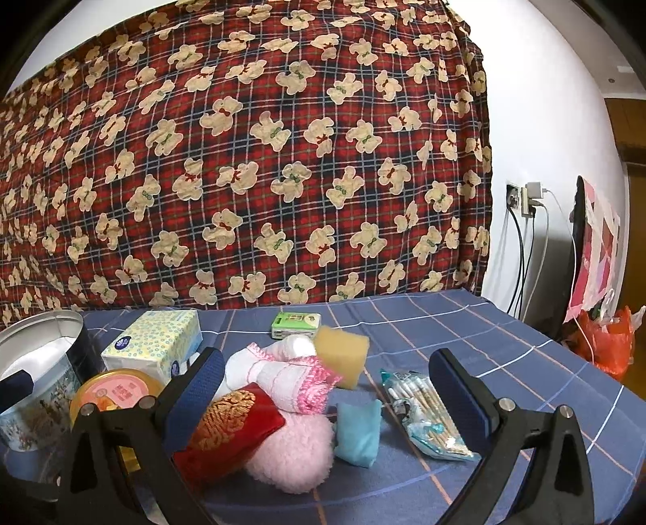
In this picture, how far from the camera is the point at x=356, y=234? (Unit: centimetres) 48.4 cm
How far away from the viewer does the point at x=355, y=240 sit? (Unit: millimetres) 487 mm
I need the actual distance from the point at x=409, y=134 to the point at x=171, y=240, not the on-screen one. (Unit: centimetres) 51.5 cm
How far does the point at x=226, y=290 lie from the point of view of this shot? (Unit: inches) 18.0 in
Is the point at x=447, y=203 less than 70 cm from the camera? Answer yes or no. Yes
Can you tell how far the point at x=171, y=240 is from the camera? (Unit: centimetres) 38.6 cm
